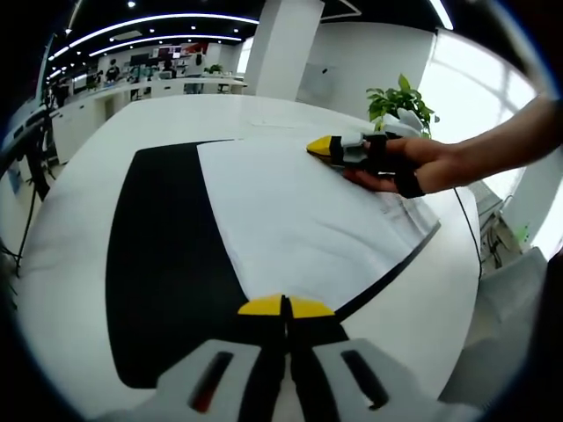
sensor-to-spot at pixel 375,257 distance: 16 cm
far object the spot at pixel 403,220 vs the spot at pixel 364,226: the spot at pixel 403,220
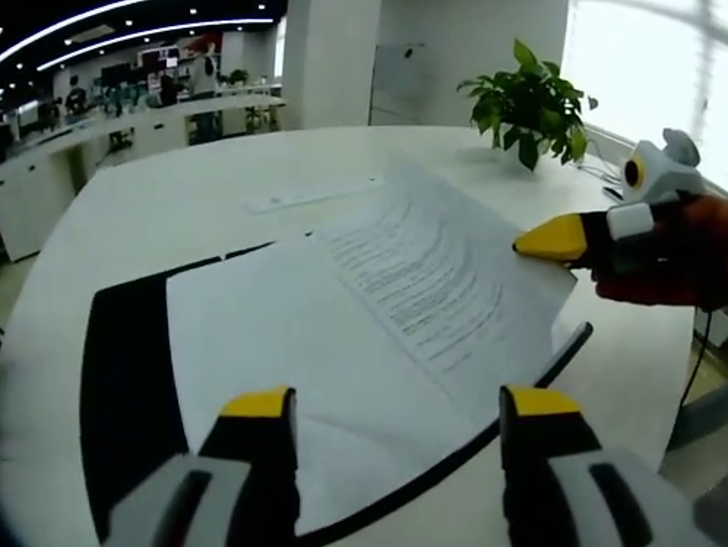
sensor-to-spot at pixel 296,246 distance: 37 cm
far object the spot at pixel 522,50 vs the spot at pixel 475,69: the spot at pixel 475,69
